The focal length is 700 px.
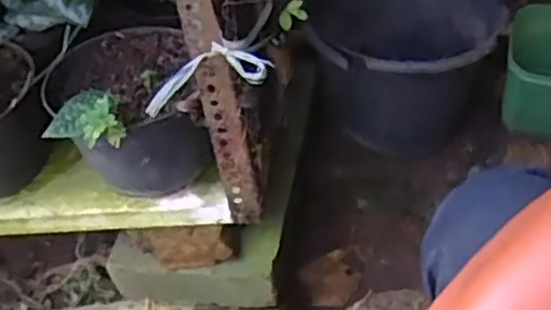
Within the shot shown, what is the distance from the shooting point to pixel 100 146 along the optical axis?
739 mm

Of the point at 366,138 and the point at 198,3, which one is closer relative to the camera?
the point at 198,3

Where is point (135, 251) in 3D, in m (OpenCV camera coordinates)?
(-0.158, 0.111, 0.851)

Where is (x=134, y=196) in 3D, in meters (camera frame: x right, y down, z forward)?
(-0.157, 0.046, 0.835)

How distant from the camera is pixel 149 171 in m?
0.779

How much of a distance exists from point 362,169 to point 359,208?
0.060 m

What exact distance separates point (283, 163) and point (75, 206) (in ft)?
0.966

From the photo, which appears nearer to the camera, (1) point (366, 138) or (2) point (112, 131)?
(2) point (112, 131)

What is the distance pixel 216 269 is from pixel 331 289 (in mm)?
251

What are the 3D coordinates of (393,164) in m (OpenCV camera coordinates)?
(0.181, 0.015, 1.064)

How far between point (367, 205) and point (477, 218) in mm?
579

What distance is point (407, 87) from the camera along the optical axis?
101.2cm

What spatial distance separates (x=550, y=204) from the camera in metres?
0.384

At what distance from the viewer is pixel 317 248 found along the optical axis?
1.051m

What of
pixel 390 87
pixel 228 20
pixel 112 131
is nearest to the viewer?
pixel 228 20

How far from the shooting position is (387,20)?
104.2 cm

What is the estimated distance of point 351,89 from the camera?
1009mm

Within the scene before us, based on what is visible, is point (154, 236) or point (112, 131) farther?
point (154, 236)

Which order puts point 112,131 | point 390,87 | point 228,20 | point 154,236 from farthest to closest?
point 390,87 > point 154,236 > point 112,131 > point 228,20

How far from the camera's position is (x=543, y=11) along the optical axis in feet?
3.200

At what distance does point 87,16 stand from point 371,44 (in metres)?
0.434

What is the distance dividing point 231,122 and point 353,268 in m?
0.441

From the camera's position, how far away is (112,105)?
2.268 feet
